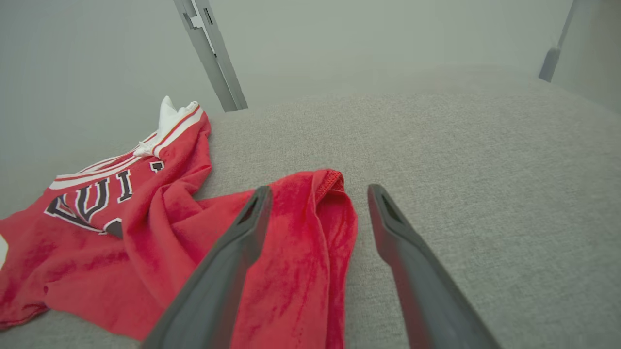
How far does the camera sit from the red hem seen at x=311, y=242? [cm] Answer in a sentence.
Seen from the camera, the red hem seen at x=311, y=242 lies at a depth of 14.2 cm.

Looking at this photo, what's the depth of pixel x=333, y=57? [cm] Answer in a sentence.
The distance from the camera to pixel x=333, y=57 comes out to 63.7 cm.

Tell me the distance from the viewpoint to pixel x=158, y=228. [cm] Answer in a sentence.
In camera coordinates, pixel x=158, y=228 has a depth of 15.6 cm.

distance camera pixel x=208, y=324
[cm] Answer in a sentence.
Pixel x=208, y=324 appears at a camera distance of 5.6 cm.

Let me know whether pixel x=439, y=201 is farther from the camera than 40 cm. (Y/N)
N.

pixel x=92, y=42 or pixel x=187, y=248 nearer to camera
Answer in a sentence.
Between pixel x=187, y=248 and pixel x=92, y=42, the nearer to the camera turns out to be pixel x=187, y=248.

